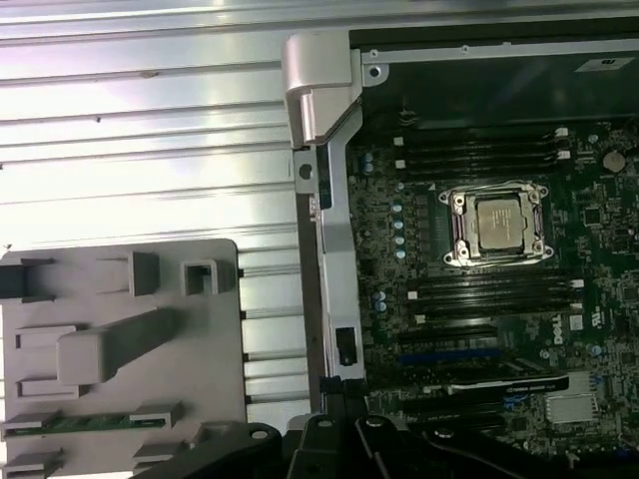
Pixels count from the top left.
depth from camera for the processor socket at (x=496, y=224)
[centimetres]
Somewhere near 35.5 centimetres.

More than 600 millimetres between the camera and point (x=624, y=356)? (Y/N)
N.

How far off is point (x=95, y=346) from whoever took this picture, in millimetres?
Its depth is about 225 millimetres.

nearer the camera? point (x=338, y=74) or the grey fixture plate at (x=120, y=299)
Going with point (x=338, y=74).

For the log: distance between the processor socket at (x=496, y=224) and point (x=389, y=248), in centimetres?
It's about 9.9 centimetres.

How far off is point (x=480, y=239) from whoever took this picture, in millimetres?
354 millimetres from the camera.

